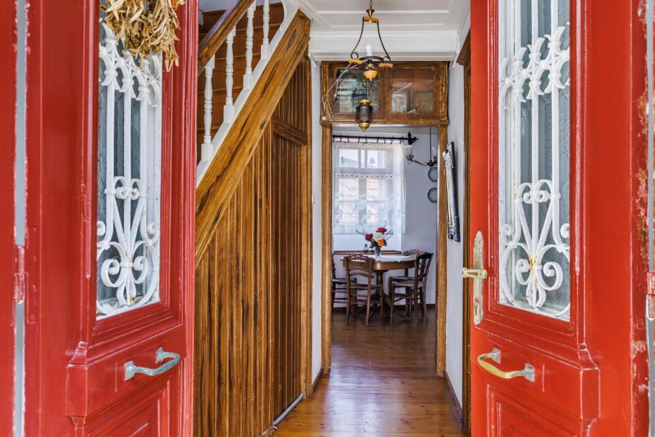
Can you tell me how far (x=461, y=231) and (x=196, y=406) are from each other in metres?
2.06

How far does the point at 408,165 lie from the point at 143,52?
19.8ft

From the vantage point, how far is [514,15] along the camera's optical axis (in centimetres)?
129

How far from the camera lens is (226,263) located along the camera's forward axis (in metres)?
2.31

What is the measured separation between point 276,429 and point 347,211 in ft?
14.4

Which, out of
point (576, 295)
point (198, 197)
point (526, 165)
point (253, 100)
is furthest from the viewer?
point (253, 100)

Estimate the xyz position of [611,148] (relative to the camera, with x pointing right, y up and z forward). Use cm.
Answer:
(58, 14, 94)

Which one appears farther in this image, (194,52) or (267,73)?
(267,73)

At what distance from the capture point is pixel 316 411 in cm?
319

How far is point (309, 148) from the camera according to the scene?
3496 millimetres

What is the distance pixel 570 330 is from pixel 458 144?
97.4 inches

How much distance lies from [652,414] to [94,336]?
113cm

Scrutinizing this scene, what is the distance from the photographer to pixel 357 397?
3.42 metres

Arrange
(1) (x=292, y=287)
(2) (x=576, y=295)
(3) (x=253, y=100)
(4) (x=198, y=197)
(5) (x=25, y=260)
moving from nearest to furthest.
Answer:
(5) (x=25, y=260) → (2) (x=576, y=295) → (4) (x=198, y=197) → (3) (x=253, y=100) → (1) (x=292, y=287)

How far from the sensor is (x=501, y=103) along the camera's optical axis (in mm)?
1299

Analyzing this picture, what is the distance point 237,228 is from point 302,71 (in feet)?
5.08

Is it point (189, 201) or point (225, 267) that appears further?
point (225, 267)

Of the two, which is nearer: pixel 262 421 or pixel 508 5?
pixel 508 5

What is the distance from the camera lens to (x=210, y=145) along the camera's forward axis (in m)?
2.27

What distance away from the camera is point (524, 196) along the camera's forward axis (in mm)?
1232

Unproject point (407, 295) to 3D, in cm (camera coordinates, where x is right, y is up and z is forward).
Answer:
(107, -103, 615)

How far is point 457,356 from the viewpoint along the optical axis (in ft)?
10.8

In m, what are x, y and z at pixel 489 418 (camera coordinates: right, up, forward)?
(0.47, -0.58, 1.33)
